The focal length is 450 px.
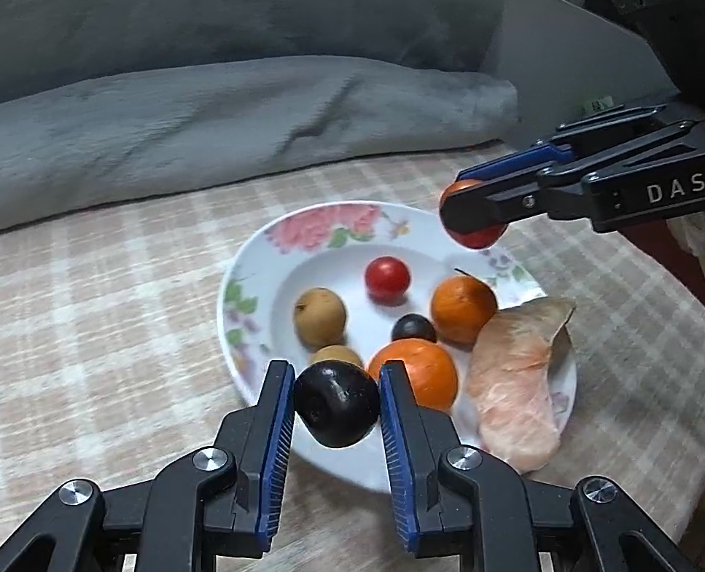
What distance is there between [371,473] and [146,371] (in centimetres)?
11.3

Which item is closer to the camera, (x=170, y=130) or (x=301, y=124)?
(x=170, y=130)

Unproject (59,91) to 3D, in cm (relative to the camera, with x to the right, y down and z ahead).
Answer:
(-18.9, -12.3, 22.4)

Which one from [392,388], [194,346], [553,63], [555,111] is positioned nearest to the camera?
[392,388]

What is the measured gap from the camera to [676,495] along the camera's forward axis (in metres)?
0.190

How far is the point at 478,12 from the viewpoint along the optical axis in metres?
0.388

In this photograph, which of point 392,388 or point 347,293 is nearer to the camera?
point 392,388

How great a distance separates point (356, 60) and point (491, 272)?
21.6cm

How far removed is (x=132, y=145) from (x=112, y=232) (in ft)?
0.190

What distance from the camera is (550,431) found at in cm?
15.2

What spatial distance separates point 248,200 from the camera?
0.297 metres

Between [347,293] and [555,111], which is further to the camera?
[555,111]

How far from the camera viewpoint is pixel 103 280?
0.726ft

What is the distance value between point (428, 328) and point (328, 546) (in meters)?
0.114

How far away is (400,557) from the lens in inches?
6.07

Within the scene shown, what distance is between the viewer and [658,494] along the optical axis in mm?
190

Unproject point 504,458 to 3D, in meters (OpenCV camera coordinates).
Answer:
(0.056, 0.064, 0.150)

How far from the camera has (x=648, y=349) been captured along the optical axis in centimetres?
27.4

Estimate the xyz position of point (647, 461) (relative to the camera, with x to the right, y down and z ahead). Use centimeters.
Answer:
(17.1, 10.4, 20.5)

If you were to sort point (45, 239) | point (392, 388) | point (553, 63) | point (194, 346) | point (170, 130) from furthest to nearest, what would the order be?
point (553, 63)
point (170, 130)
point (45, 239)
point (194, 346)
point (392, 388)

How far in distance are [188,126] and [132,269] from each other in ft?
0.365

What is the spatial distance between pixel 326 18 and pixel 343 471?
32.7 centimetres

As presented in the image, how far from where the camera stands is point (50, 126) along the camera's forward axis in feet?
0.714
